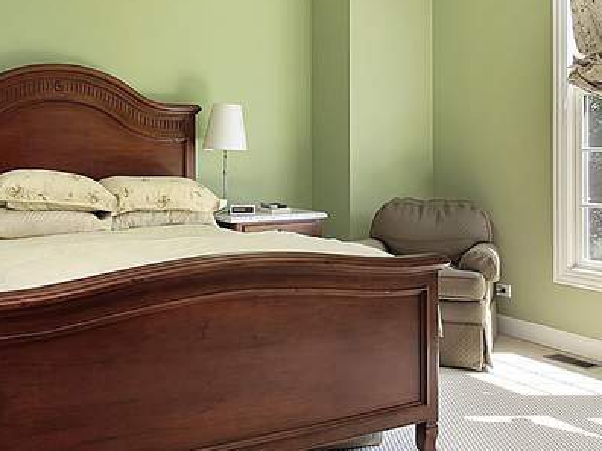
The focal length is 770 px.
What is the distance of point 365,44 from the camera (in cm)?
471

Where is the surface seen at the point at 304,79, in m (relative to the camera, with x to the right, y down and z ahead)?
(0.02, -0.98, 5.05)

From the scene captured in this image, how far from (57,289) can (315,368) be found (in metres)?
0.93

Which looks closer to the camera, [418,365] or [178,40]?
[418,365]

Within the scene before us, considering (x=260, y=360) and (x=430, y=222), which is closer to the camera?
(x=260, y=360)

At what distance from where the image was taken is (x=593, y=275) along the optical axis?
13.8 feet

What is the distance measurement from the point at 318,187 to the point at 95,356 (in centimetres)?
307

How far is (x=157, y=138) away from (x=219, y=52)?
73 centimetres

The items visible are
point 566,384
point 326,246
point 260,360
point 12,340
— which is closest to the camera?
point 12,340

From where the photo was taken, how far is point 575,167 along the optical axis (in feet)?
14.0

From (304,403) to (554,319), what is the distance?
7.76 ft

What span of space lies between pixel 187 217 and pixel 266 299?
5.52 ft

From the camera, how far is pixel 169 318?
227cm

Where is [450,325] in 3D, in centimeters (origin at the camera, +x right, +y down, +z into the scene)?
(75, 50, 398)

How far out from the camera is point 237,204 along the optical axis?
15.7ft

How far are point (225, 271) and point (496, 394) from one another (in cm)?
181

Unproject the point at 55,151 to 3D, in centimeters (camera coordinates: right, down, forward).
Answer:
(-134, -41, 407)

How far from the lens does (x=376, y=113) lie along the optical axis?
15.7 feet

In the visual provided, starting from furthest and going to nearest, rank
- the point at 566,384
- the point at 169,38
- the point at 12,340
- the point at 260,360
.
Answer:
the point at 169,38 → the point at 566,384 → the point at 260,360 → the point at 12,340

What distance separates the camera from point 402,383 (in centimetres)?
280

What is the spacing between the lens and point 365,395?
2703mm

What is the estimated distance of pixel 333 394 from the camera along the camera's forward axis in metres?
2.62

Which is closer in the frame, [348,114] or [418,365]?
[418,365]
